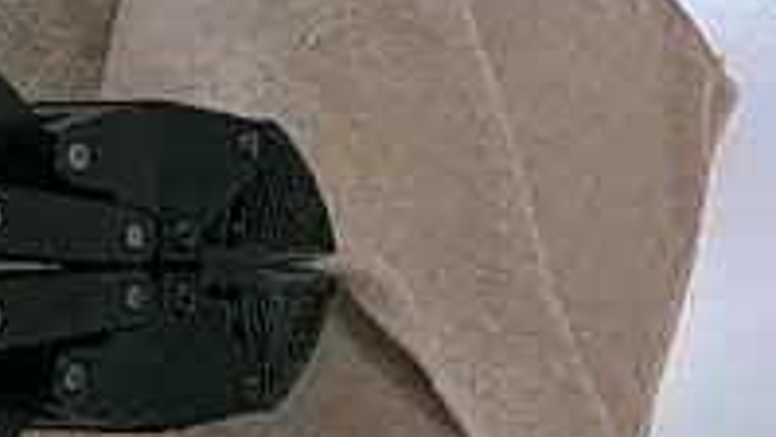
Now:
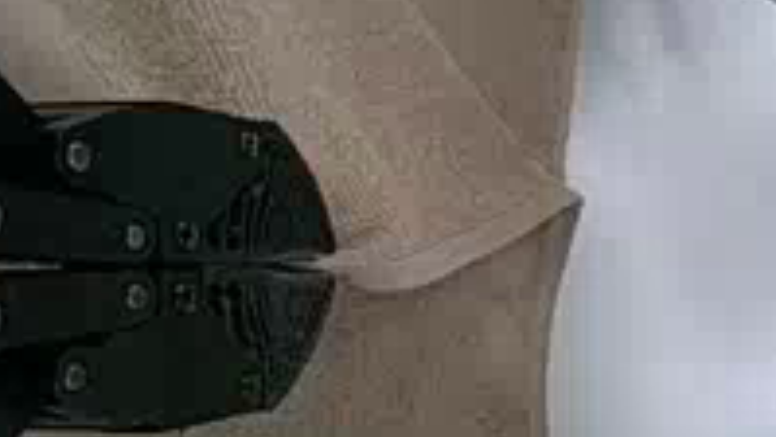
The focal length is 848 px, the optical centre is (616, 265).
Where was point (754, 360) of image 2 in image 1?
out of view
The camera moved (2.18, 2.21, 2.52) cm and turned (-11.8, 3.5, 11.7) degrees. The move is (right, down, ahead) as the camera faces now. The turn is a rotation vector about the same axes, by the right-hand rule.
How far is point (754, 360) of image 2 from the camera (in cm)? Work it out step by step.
Match in image 1: out of view, so can't triangulate
Estimated depth ≈ 46.7 cm
